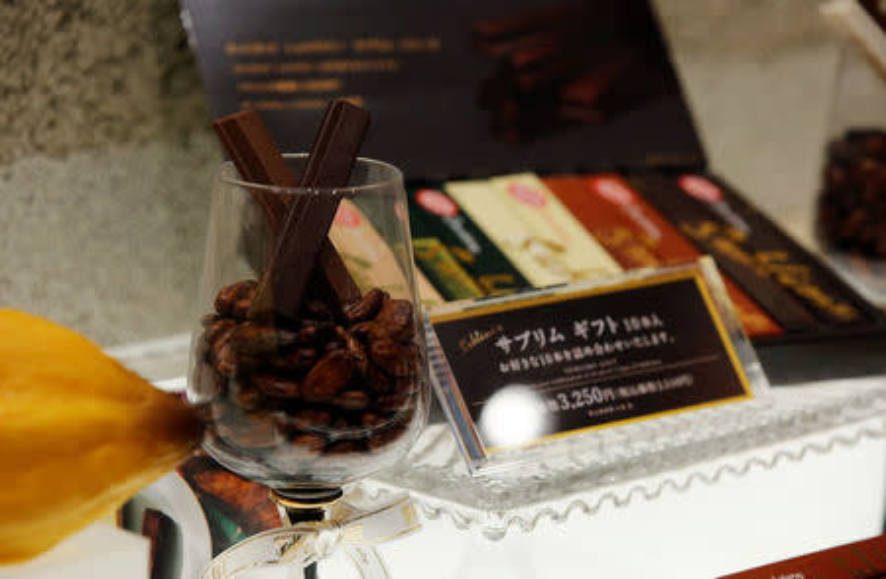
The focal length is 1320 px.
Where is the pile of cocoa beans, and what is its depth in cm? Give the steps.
Location: (312, 373)
Endpoints: (195, 369), (422, 377)
Size in the image = √((422 − 195)² + (377 − 369)²) = 227 px
Real size ≈ 6.3 cm
Distance from the camera = focal length × real size ÷ size in the image = 1320 × 6.3 ÷ 227 = 36.6 cm
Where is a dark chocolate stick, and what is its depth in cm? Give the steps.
Location: (314, 217)
Endpoints: (282, 316), (349, 103)
Size in the image = √((349 − 282)² + (316 − 103)²) = 223 px
Real size ≈ 6.3 cm
Distance from the camera = focal length × real size ÷ size in the image = 1320 × 6.3 ÷ 223 = 37.3 cm
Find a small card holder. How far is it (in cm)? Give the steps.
Location: (585, 361)
Endpoints: (436, 388), (743, 333)
Size in the image = √((743 − 436)² + (388 − 333)²) = 312 px
Real size ≈ 11.7 cm
Distance from the camera = focal length × real size ÷ size in the image = 1320 × 11.7 ÷ 312 = 49.5 cm
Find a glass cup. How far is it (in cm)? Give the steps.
Location: (310, 355)
Endpoints: (306, 158), (306, 489)
Size in the image = 489 − 158 = 331 px
Real size ≈ 9.4 cm
Distance from the camera = focal length × real size ÷ size in the image = 1320 × 9.4 ÷ 331 = 37.5 cm
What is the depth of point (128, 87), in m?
0.580
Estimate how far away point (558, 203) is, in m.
0.601
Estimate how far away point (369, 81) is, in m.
0.590
